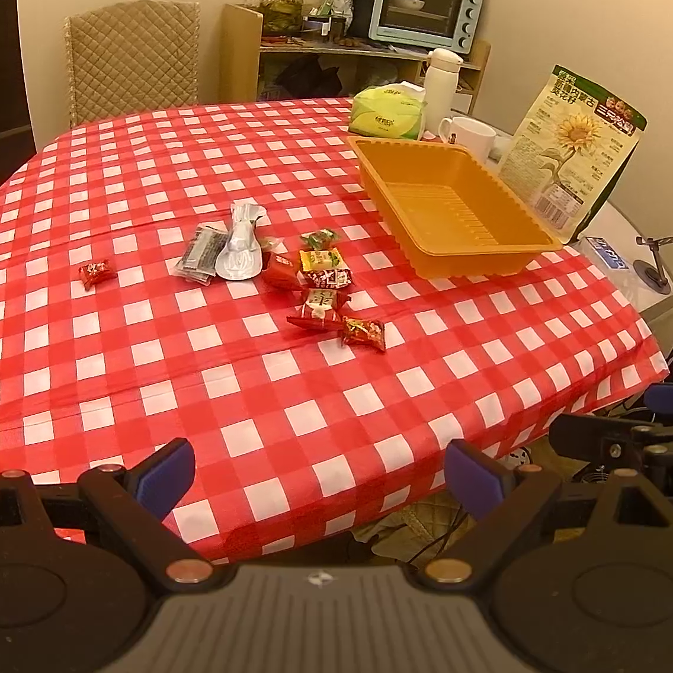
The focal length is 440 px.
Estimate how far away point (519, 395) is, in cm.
40.7
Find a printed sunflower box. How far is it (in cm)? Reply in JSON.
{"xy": [573, 145], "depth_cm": 57.3}
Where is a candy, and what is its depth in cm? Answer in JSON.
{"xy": [355, 332], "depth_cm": 41.3}
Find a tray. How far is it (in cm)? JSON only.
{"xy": [451, 214], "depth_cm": 61.3}
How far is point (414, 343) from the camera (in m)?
0.431
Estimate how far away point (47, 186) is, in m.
0.558
